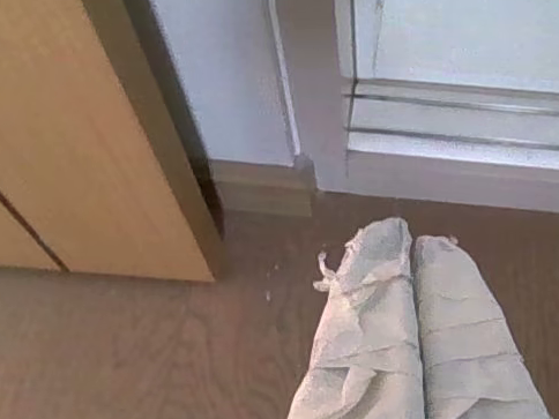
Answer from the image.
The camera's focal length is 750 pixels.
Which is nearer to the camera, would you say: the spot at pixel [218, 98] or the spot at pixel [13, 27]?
the spot at pixel [13, 27]
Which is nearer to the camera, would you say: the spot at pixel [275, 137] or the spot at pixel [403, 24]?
the spot at pixel [275, 137]
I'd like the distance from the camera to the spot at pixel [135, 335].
approximately 74 cm
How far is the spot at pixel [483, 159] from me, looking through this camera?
approximately 74 cm
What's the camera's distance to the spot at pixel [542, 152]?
approximately 74 cm
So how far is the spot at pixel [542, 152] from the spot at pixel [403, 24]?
approximately 21 cm
